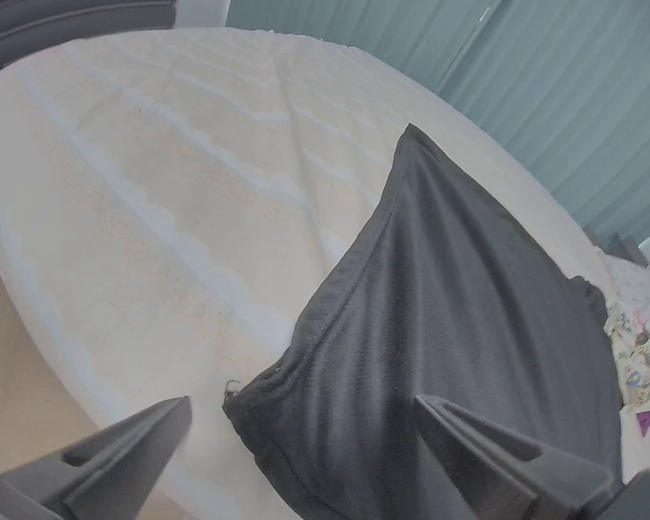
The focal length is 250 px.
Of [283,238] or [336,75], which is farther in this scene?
[336,75]

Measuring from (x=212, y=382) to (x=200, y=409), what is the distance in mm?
12

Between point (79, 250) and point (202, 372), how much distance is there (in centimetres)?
9.2

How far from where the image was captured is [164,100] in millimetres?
191

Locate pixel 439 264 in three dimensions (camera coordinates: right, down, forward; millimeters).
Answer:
(89, 2, 188)

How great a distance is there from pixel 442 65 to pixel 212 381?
1723 millimetres

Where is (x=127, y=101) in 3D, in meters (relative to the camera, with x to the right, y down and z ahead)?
(-0.180, -0.154, 0.171)

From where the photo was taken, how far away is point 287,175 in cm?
18.4

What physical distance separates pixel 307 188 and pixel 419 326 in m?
0.124

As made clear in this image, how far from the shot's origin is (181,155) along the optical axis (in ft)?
0.515

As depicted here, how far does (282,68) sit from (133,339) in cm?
44.0

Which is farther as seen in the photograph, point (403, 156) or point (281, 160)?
point (403, 156)

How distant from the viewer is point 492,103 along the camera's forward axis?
115.1 cm

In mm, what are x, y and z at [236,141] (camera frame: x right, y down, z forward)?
(-72, -100, 191)

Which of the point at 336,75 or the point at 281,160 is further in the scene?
the point at 336,75

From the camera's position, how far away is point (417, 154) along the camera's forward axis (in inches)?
11.93

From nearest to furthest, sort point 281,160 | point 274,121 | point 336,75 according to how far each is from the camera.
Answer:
point 281,160 < point 274,121 < point 336,75

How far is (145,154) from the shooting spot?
0.473 ft

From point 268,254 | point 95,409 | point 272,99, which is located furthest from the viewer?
point 272,99

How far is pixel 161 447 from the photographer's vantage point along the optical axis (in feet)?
0.192

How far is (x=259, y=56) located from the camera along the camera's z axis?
14.59 inches

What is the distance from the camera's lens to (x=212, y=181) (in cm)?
15.4

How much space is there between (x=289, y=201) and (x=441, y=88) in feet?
5.223
